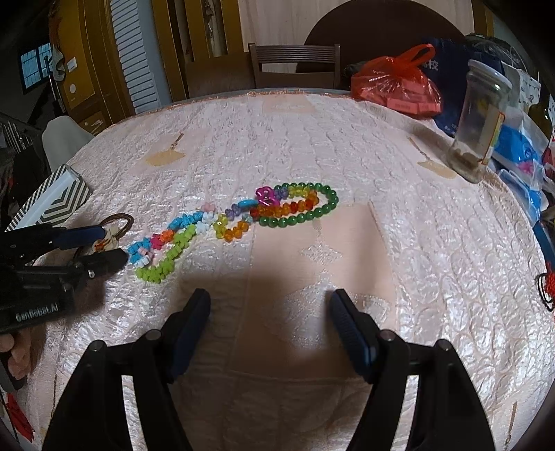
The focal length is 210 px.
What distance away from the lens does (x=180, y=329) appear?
78 millimetres

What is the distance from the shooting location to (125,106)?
853 millimetres

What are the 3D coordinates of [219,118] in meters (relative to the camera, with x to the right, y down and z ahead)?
(-0.090, -0.221, 0.342)

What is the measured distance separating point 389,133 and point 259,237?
11.12 inches

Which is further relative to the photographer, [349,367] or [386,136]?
[386,136]

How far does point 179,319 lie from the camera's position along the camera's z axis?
0.280 feet

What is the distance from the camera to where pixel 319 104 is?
36.1cm

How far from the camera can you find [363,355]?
67 mm

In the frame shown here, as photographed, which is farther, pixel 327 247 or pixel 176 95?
pixel 176 95

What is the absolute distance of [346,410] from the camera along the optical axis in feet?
0.254

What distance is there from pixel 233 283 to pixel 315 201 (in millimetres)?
93

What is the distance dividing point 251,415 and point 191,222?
0.470ft

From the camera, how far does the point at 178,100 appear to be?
0.904 metres

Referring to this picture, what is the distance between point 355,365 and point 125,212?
241 mm

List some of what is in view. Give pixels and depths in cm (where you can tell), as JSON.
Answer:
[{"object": "chair", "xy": [295, 66], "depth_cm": 82.8}, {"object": "glass jar", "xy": [480, 121]}, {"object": "red plastic bag", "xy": [395, 83], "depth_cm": 30.6}]

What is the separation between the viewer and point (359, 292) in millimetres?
120

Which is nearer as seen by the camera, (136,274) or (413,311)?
(413,311)

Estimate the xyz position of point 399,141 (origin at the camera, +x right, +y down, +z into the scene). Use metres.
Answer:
(0.200, -0.147, 0.254)
